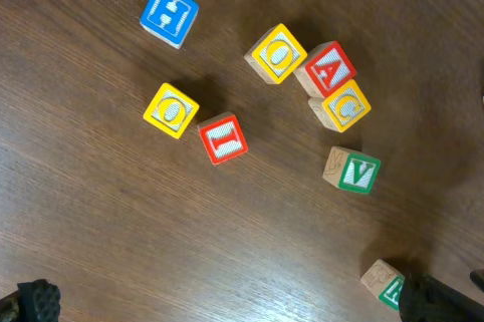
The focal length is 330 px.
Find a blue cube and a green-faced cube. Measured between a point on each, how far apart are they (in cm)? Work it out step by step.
Blue cube: at (169, 16), depth ≈ 21.7 cm
Green-faced cube: at (351, 170), depth ≈ 26.3 cm
Gap across the image ≈ 17.3 cm
Depth gap = 26.3 - 21.7 = 4.6 cm
Distance = √(gap across the image² + depth gap²) = √(17.3² + 4.6²) = 17.9 cm
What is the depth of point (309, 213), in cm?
30.4
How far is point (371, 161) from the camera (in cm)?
26.3
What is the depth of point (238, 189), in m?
0.290
